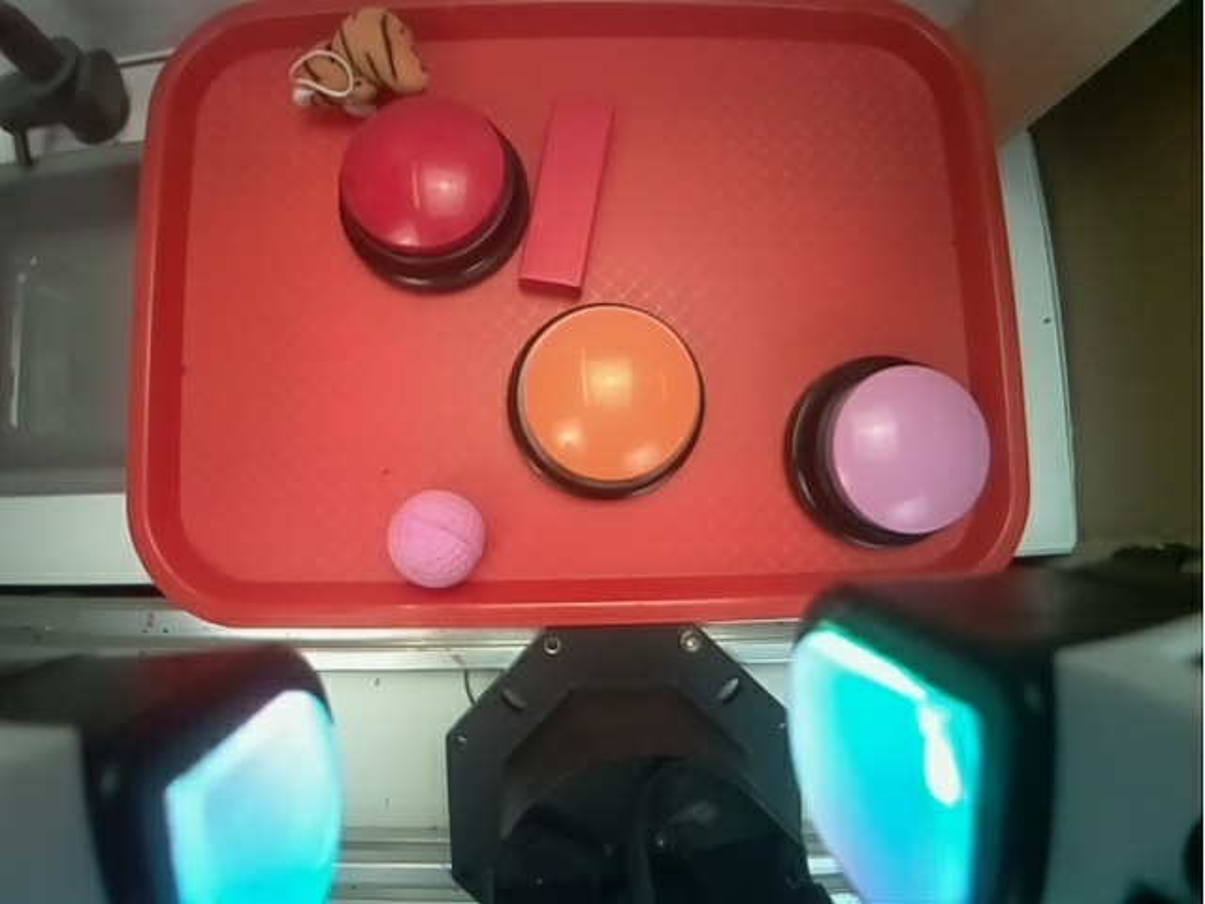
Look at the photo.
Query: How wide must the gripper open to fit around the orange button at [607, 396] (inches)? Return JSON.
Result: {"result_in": 3.1}
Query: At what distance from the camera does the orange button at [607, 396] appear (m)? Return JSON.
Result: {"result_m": 0.252}
